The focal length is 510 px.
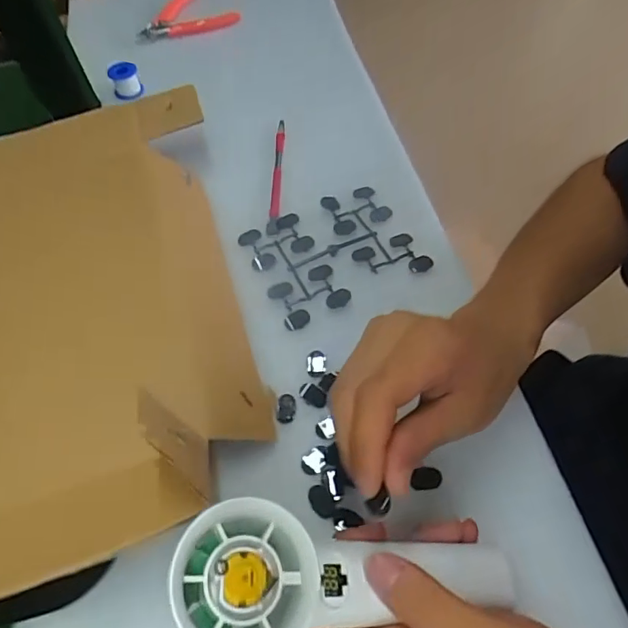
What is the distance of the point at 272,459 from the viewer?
12.43 inches

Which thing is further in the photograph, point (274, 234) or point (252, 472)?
point (274, 234)

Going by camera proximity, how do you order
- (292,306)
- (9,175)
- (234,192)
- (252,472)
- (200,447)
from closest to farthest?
(200,447) → (252,472) → (292,306) → (9,175) → (234,192)

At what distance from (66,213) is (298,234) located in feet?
0.65

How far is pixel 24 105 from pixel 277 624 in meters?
0.70

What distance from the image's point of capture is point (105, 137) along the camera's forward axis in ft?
1.39

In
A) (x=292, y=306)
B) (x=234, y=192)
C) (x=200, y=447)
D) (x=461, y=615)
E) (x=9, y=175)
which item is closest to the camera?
(x=461, y=615)

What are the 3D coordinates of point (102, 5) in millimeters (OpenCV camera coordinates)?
(-290, -424, 693)

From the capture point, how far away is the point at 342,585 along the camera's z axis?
0.21 m

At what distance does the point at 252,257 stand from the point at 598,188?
0.26m

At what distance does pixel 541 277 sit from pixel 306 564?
212 millimetres

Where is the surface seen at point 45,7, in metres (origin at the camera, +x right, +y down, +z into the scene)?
(-0.225, -0.256, 0.422)

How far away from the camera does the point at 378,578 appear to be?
0.682 feet

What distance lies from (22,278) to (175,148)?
6.53 inches

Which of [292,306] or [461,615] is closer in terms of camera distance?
[461,615]

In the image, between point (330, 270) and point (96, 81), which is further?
point (96, 81)

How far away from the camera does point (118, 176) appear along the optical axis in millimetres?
431

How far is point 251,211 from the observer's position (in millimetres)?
537

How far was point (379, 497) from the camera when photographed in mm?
211

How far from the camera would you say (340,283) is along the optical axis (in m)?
0.38

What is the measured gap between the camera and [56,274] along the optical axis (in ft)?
1.40

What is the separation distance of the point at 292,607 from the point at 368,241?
27.3 cm

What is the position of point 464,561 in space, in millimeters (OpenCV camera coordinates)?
(70, 115, 236)
